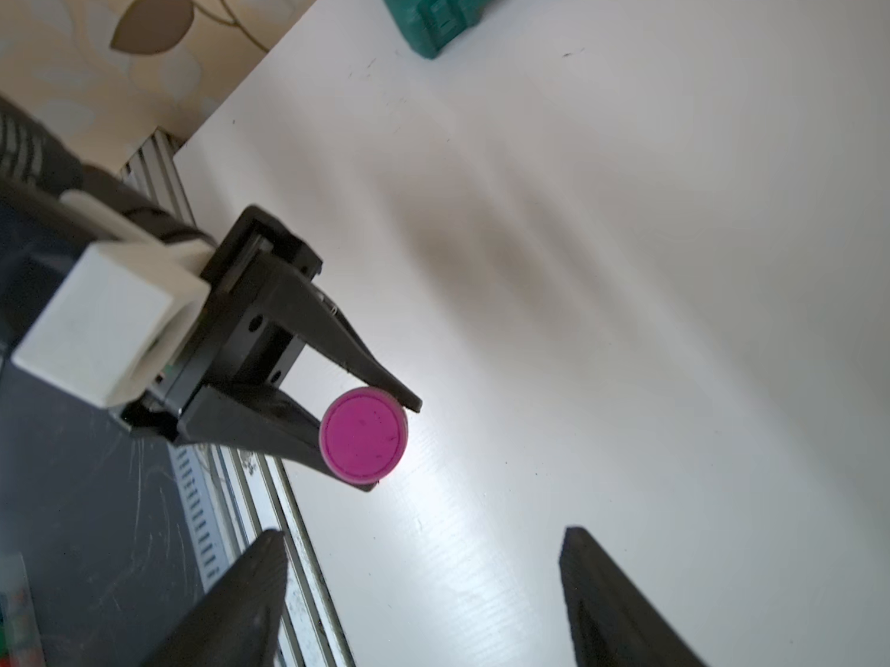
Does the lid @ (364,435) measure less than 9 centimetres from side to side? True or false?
True.
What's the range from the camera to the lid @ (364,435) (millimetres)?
Approx. 159 millimetres.
